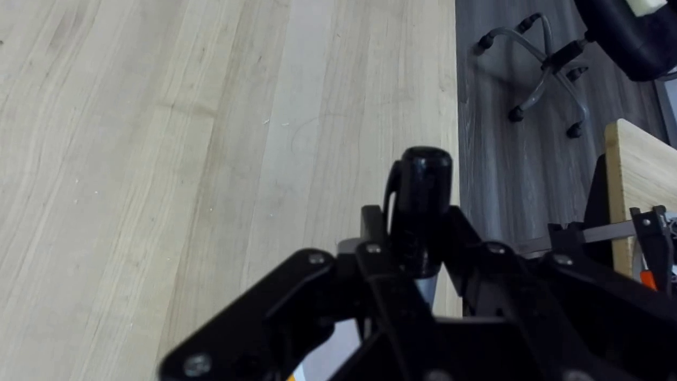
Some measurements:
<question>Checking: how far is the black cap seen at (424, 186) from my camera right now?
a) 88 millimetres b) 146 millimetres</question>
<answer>b</answer>
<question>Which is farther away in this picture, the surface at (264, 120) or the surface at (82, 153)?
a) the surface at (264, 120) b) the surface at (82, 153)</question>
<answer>a</answer>
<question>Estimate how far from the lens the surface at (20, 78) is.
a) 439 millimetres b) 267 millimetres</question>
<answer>b</answer>
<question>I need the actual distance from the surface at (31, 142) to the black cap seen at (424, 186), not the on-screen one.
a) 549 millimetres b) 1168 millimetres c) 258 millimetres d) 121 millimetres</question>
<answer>c</answer>
